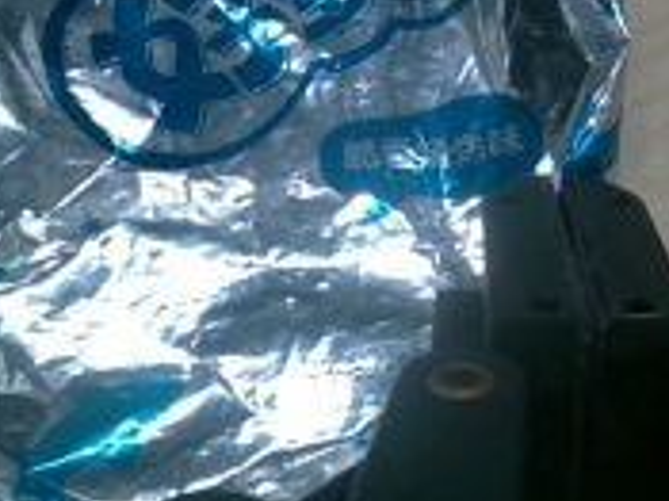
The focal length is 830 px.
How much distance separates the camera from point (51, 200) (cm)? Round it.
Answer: Approximately 10 centimeters.
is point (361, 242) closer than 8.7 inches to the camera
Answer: yes
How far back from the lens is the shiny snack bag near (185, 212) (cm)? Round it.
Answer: Approximately 10 centimeters.
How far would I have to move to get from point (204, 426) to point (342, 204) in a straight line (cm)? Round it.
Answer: I'd say 3 centimeters.
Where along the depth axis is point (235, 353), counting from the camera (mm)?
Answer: About 92 millimeters from the camera.
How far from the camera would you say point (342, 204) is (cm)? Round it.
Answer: The depth is 10 centimeters.
